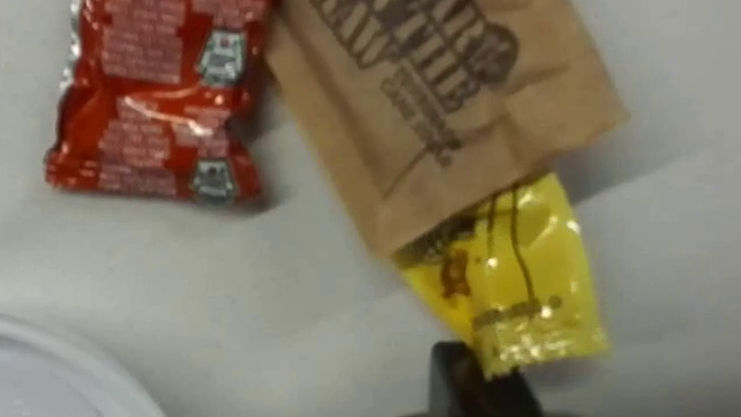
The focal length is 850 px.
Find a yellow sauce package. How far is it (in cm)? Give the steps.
Position in the image: (494, 267)
Opposite edges: (472, 212), (546, 361)
Size in pixels = sqrt((546 - 472)^2 + (361 - 212)^2) = 166 px
True size: about 3.0 cm
Depth = focal length * true size / size in pixels = 850 * 3.0 / 166 = 15.4 cm
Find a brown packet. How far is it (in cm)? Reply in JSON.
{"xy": [433, 59], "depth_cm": 14.3}
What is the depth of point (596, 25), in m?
0.161
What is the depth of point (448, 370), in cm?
15.4
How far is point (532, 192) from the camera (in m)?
0.147
